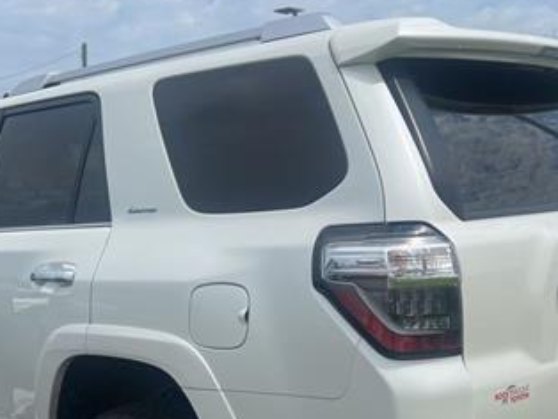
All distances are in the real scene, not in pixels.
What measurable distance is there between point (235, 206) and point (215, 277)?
0.24 m

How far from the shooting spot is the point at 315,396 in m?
2.35

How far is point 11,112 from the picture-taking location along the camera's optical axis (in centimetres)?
378

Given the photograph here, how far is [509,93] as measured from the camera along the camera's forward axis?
9.73 ft

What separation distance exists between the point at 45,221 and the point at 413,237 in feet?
5.23

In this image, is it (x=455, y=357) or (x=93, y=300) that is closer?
(x=455, y=357)

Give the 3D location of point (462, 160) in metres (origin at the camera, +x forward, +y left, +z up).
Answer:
(2.64, -0.51, 0.13)

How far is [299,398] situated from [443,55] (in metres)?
1.04

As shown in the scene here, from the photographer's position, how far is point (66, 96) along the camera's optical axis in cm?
349

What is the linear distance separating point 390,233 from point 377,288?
0.15m

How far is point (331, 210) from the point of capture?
2.49 meters

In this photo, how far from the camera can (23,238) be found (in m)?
3.42

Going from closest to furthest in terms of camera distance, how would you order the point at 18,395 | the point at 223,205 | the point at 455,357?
the point at 455,357 → the point at 223,205 → the point at 18,395

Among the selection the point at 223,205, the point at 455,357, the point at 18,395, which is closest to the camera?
the point at 455,357

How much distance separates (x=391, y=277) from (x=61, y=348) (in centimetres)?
125

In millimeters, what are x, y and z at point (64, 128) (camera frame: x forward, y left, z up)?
(3468, 782, 293)

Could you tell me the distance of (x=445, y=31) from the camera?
8.59 feet

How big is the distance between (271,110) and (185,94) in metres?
0.38

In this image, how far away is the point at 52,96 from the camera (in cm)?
357

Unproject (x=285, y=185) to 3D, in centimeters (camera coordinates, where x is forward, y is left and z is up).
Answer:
(264, -2, 7)

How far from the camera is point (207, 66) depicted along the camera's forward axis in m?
2.95

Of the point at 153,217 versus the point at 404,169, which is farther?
the point at 153,217
